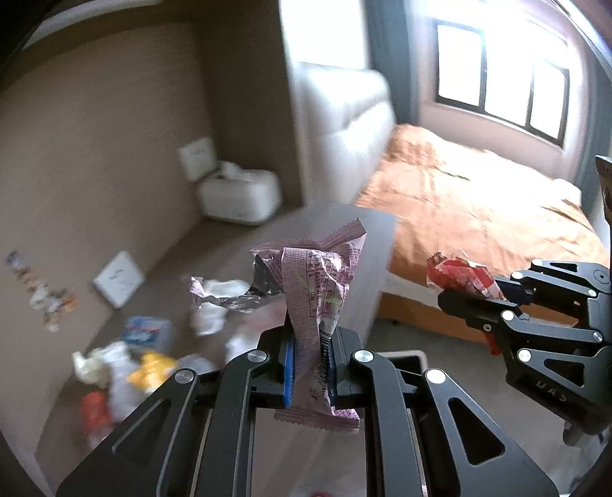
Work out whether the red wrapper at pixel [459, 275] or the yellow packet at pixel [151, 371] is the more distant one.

The yellow packet

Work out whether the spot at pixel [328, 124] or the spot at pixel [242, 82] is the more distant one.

The spot at pixel [328, 124]

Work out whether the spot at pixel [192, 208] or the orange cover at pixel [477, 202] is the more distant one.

The orange cover at pixel [477, 202]

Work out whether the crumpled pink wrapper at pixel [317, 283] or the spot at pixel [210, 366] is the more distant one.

The spot at pixel [210, 366]

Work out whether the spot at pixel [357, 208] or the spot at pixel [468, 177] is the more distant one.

The spot at pixel [468, 177]

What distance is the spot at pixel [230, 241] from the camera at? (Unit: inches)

18.3 in

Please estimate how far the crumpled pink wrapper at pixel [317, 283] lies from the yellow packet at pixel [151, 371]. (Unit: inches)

11.1 in

